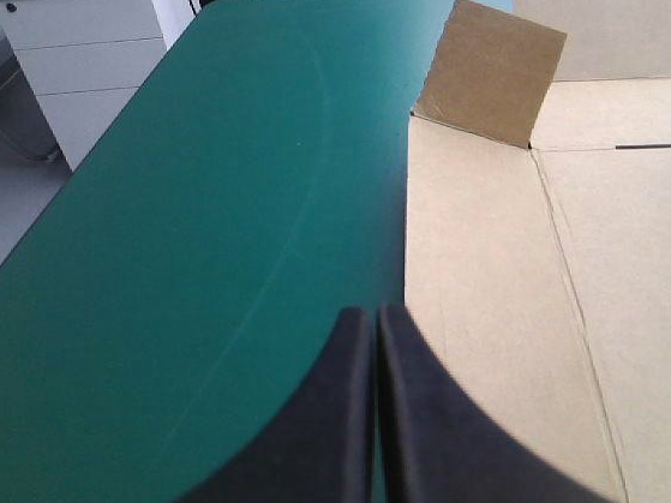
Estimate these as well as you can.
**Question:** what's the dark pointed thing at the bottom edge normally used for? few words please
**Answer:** gripping and moving things

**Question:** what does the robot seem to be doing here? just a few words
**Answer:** maybe folding or handling cardboard

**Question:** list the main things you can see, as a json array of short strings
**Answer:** ["dark green surface", "flat tan cardboard", "raised cardboard flap", "dark gripper tip"]

**Question:** Is the spot near column 636, row 247 on the gripper's right or left side?
**Answer:** right

